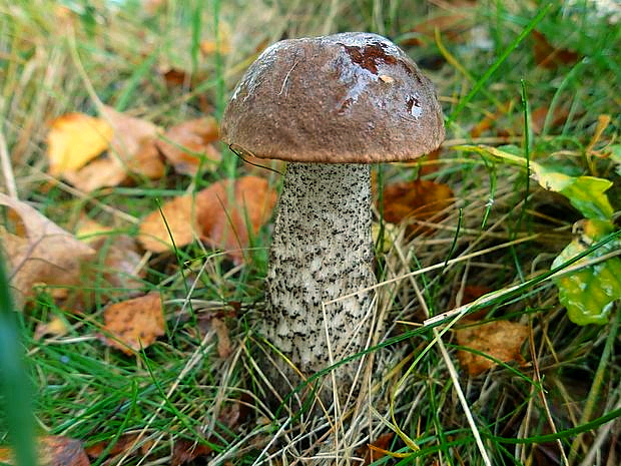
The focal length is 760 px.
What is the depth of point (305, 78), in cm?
23.5
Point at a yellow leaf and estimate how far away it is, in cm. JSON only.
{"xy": [76, 141], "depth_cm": 41.2}
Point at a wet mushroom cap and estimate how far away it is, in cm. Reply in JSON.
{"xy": [335, 102], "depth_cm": 23.1}
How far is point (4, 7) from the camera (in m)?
0.442
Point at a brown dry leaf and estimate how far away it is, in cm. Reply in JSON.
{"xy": [211, 217], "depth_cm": 36.5}
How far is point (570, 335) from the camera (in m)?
0.295
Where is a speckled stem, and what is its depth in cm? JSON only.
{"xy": [321, 266], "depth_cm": 27.1}
